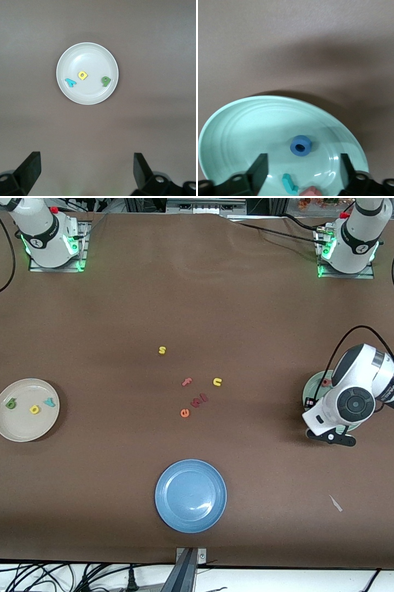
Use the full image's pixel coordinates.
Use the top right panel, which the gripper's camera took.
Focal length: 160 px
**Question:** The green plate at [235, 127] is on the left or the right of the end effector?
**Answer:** left

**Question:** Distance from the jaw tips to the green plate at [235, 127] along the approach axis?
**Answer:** ~2.4 cm

